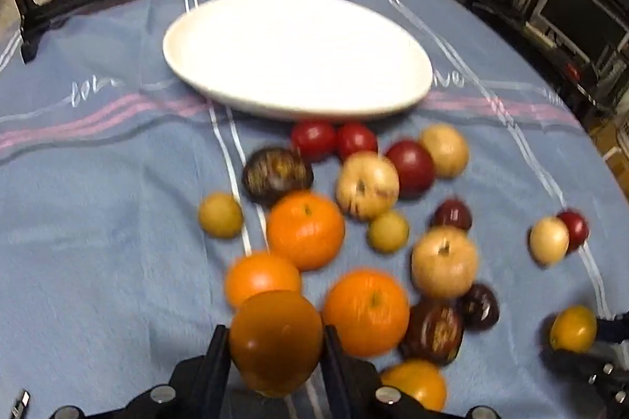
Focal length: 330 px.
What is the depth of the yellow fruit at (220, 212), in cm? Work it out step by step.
Actual span ≈ 2.7 cm
Endpoints: (220, 192), (220, 238)
Apparent span = 238 - 192 = 46 px
Depth = focal length * actual span / apparent span = 330 * 2.7 / 46 = 19.4 cm
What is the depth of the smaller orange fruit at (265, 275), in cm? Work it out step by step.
Actual span ≈ 3.7 cm
Endpoints: (224, 286), (296, 268)
Apparent span = sqrt((296 - 224)^2 + (286 - 268)^2) = 74 px
Depth = focal length * actual span / apparent span = 330 * 3.7 / 74 = 16.5 cm
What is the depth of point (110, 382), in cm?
15.2
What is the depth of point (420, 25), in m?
0.346
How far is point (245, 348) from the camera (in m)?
0.103
